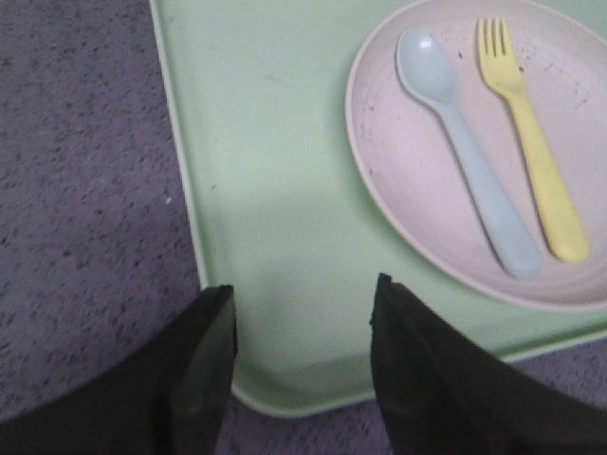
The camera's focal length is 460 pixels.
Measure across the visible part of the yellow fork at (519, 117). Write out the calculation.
Real size ≈ 15.9 cm
Edge pixels: (483, 20), (574, 261)
Size in the image = √((574 - 483)² + (261 - 20)²) = 258 px
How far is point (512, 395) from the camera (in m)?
0.07
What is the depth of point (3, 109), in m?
0.23
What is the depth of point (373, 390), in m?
0.21
